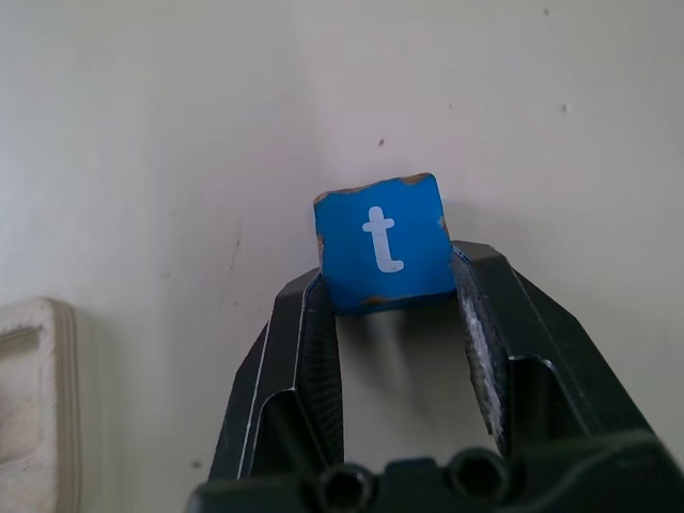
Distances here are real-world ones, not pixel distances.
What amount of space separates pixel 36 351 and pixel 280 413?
0.279 ft

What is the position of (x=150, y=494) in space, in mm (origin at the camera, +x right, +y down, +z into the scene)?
(-45, 58, 101)

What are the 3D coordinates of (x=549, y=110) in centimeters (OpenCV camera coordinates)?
(6.1, -4.2, 11.9)

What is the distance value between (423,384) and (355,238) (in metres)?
0.038

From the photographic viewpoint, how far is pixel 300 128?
0.128 m

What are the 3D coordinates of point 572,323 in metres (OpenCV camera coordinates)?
(0.038, 0.011, 0.067)

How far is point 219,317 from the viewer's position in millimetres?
114

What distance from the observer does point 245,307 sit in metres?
0.114

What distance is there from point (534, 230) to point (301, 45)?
9.2 centimetres

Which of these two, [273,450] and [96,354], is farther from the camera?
[96,354]

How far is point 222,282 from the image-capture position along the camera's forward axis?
0.117 metres

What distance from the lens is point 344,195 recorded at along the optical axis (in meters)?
0.108

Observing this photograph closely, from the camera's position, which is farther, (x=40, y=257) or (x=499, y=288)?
(x=40, y=257)

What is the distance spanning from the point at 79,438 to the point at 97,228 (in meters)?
0.060

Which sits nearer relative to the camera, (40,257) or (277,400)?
(277,400)

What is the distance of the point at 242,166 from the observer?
5.01 inches

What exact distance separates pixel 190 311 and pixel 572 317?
9.2 centimetres

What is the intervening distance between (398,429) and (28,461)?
87mm

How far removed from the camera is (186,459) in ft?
0.338

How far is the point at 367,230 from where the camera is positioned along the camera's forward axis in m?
0.102

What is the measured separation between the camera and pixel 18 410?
10.6 centimetres
